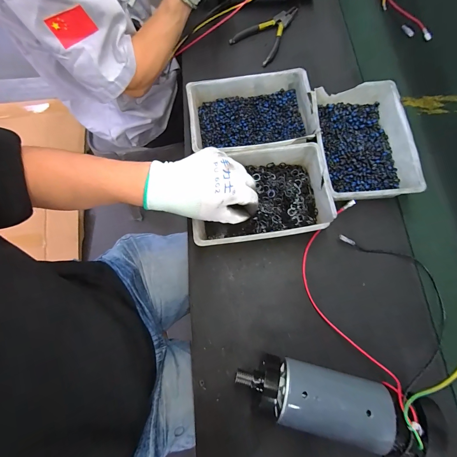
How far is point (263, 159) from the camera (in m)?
0.382
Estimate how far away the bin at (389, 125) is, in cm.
43.8
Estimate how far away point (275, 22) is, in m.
0.534
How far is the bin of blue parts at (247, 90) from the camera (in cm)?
45.6
